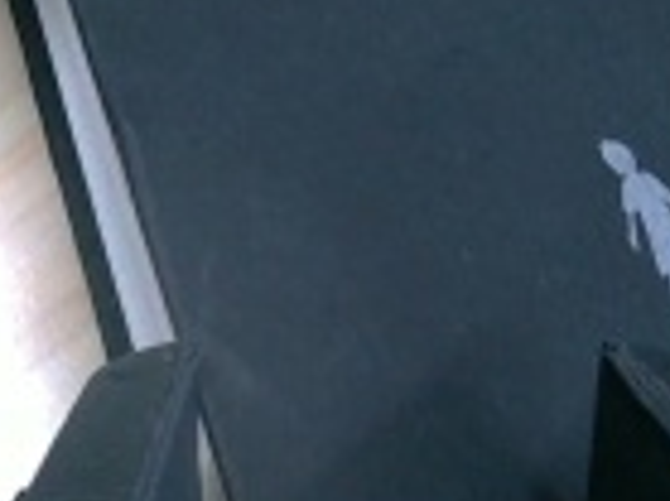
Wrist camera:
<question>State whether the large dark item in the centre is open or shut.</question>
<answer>It is shut.</answer>
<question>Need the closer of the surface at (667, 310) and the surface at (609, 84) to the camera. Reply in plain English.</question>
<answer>The surface at (667, 310), by the look of it.</answer>
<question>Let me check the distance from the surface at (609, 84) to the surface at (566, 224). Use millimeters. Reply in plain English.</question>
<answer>Roughly 31 mm.</answer>
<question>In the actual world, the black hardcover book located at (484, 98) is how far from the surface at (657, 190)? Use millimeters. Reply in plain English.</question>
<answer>That's roughly 27 mm.</answer>
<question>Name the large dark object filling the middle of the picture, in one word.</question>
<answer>Book</answer>
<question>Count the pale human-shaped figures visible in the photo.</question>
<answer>There is one pale human-shaped figure.</answer>
